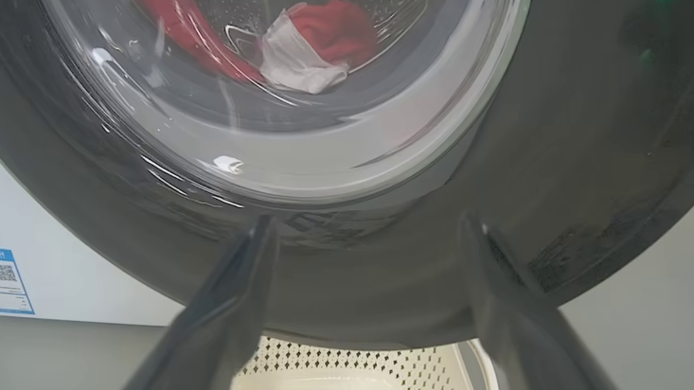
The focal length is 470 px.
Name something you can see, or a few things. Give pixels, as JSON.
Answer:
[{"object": "clothes", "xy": [321, 43]}, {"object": "door", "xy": [661, 104]}]

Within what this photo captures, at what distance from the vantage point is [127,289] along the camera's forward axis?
20.37 inches

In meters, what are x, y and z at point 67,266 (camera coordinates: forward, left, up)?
(0.487, 0.286, -0.073)

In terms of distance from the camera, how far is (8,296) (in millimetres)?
519

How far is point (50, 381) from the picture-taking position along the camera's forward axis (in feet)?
1.693

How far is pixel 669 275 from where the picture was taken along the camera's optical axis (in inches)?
32.03

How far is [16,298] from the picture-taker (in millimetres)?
522

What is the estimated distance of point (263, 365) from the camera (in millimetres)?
546

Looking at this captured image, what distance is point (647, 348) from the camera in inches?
26.93

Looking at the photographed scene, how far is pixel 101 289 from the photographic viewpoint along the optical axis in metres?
0.515
